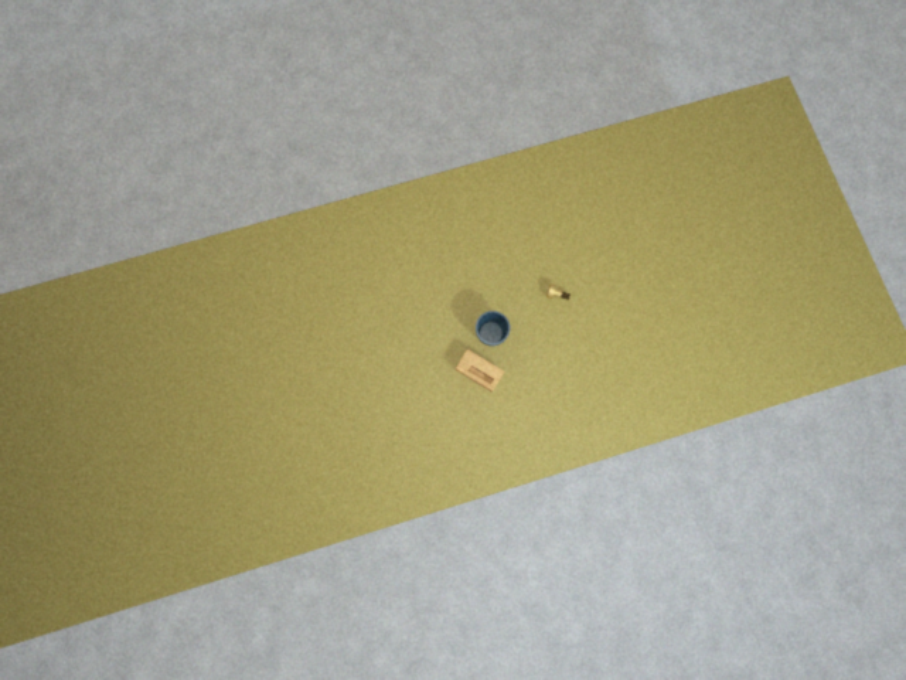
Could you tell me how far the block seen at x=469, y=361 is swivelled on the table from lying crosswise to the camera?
31°
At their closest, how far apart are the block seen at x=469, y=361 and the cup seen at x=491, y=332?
0.019 m
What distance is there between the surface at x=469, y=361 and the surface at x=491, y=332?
0.065 m
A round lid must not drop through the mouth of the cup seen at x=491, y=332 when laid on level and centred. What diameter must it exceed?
0.046 m
